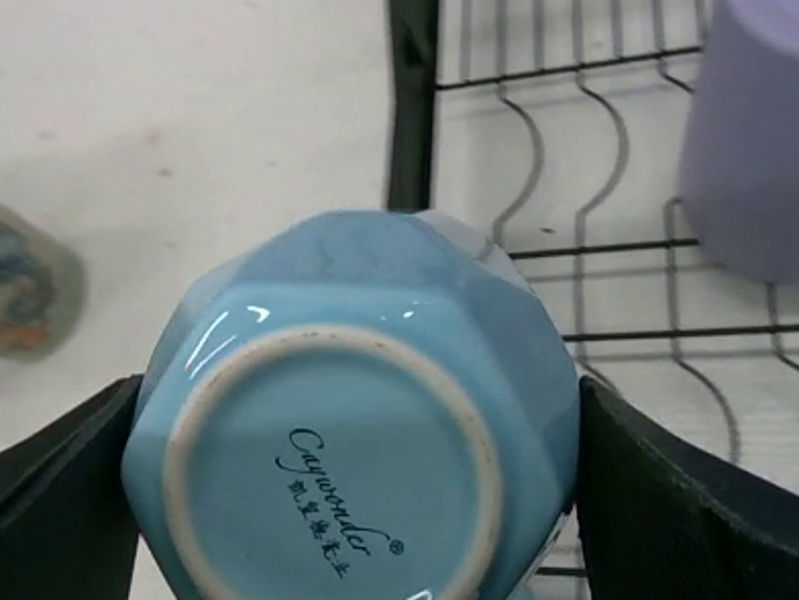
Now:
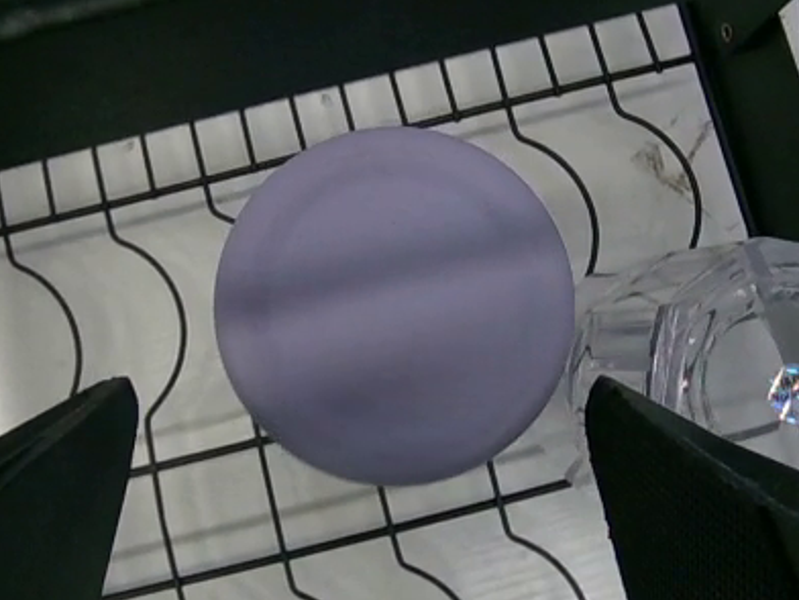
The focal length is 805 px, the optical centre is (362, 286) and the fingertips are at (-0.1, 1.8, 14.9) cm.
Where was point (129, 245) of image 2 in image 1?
[592, 94]
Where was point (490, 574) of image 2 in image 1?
out of view
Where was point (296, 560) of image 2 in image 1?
[684, 338]
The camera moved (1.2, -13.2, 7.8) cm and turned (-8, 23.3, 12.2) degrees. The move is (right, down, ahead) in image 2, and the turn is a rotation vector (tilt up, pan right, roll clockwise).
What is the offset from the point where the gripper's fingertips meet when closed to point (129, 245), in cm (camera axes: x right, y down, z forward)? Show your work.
Same point in image 1: (592, 94)
Lens distortion: small
Corrected for the turn = (592, 94) rotated by (8, -23.3, -12.2) degrees = (204, -35)
Shift in y = -35 − 245 = -280 px
Pixels from centre = -35 − 286 = -321 px
Depth = (focal length × move down − pixels from centre × move ahead) ÷ shift = (805 × (-13.2) − (-321) × 7.8) ÷ (-280) = (-10626 − (-2503.8)) ÷ (-280) = -8122.2 ÷ (-280) = 29.0 cm
Right of the camera = (x − centre x) × depth ÷ focal length = (129 − 362) × 29.0 ÷ 805 = -8.4 cm
Down from the camera = (y − centre y) × depth ÷ focal length = (245 − 286) × 29.0 ÷ 805 = -1.5 cm
Offset = (right, down, depth) − fingertips = (-8.4, -1.5, 29.0) − (-0.1, 1.8, 14.9) = (-8.3, -3.3, 14.1) cm
Between the fingers? no
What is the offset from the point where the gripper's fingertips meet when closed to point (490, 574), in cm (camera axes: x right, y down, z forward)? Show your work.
Same point in image 1: out of view, so can't triangulate
Depth ≈ 26.8 cm
Right of the camera = (x − centre x) × depth ÷ focal length = (490 − 362) × 26.8 ÷ 805 = 4.3 cm
Down from the camera = (y − centre y) × depth ÷ focal length = (574 − 286) × 26.8 ÷ 805 = 9.6 cm
Offset = (right, down, depth) − fingertips = (4.3, 9.6, 26.8) − (-0.1, 1.8, 14.9) = (4.4, 7.8, 11.9) cm
Between the fingers? no
